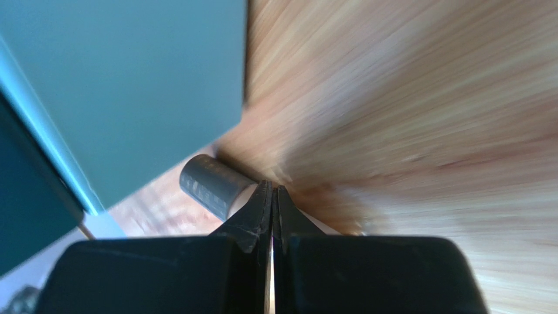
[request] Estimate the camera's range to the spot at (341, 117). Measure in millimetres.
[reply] 112
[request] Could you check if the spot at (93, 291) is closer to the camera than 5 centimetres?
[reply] yes
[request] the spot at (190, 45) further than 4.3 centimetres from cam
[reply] yes
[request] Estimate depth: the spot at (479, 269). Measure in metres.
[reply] 0.107
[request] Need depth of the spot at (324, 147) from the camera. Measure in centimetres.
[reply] 12.6
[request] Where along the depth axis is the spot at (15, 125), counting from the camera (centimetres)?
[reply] 7.1
